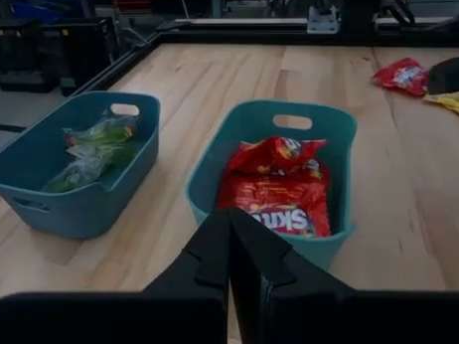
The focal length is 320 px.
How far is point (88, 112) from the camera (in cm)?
34.7
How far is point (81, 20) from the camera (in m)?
2.33
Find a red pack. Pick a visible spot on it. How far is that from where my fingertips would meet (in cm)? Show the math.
Where the fingertips would meet: at (222, 224), depth ≈ 11.0 cm
Red pack: at (277, 193), depth ≈ 23.0 cm
Ahead = object depth - fingertip depth = 23.0 - 11.0 = 12.0 cm
Right of the fingertips ≈ 5.0 cm
Down from the fingertips ≈ -0.1 cm
Distance = √(ahead² + right² + down²) = √(12.0² + 5.0² + (-0.1)²) = 13.0 cm
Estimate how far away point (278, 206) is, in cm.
22.4
